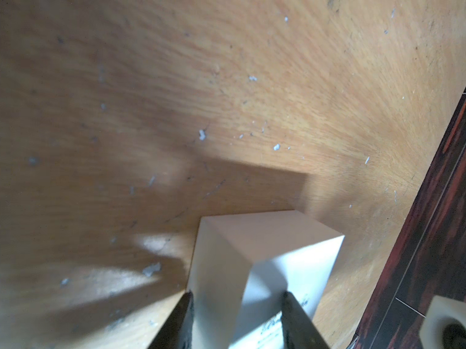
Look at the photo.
Give the distance from the end effector fingertips to the small white box at pixel 261,255.
A: 20.0 cm B: 6.0 cm C: 3.3 cm D: 10.9 cm
-> C
